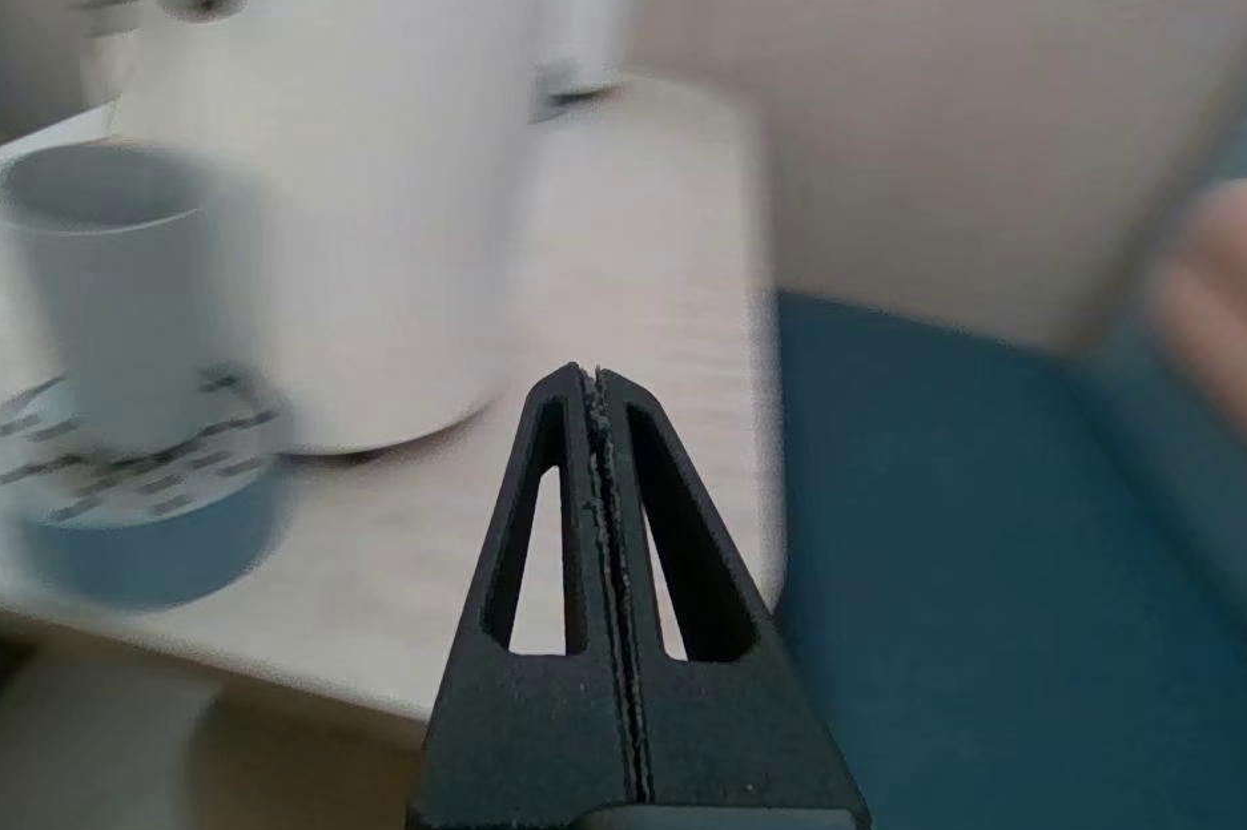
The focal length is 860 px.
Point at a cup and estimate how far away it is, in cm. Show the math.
Position in the image: (100, 208)
Endpoints: (81, 145), (193, 436)
Size in the image = √((193 − 81)² + (436 − 145)²) = 312 px
True size ≈ 12.5 cm
Distance from the camera = focal length × true size / size in the image = 860 × 12.5 / 312 = 34.5 cm
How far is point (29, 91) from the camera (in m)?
1.588
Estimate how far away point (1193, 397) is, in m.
1.116
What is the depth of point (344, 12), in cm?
31.7
